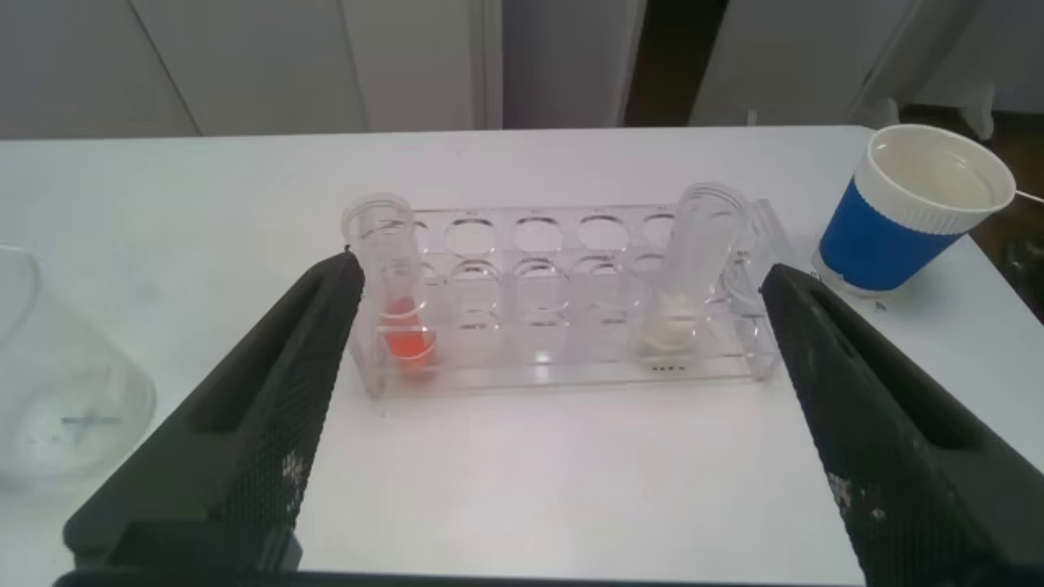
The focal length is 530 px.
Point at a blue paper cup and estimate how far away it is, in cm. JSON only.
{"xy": [907, 170], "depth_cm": 31.8}
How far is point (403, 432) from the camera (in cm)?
28.7
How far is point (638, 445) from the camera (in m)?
0.29
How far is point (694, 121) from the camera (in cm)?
148.8
